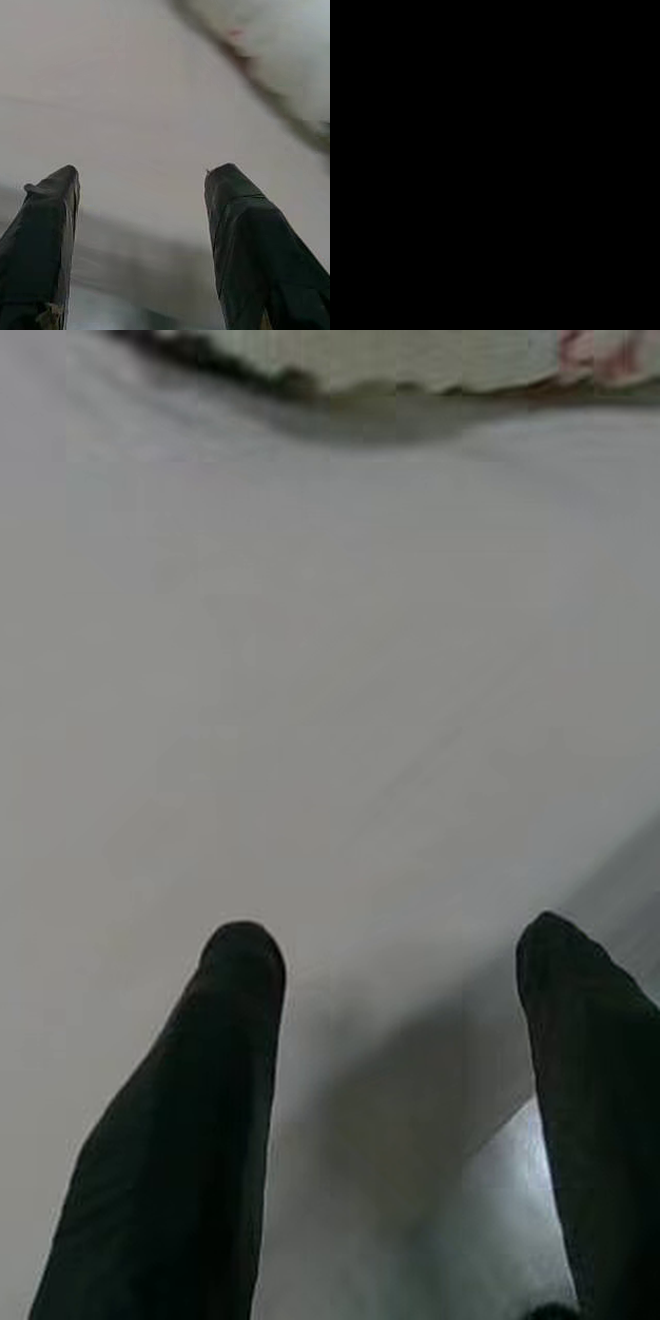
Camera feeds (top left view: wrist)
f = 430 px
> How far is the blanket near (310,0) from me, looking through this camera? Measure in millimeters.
Close to 255 mm.
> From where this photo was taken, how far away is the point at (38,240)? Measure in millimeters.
The point at (38,240) sits about 71 mm away.
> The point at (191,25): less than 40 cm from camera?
yes
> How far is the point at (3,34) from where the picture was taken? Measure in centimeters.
Close to 33.5 cm.
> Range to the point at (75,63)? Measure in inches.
It's 12.7 in away.
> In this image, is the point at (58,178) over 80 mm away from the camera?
yes
